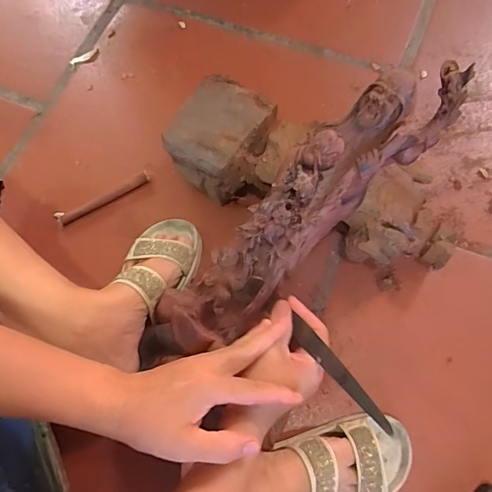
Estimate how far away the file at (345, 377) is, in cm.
35.8
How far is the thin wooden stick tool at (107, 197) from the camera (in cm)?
60.4
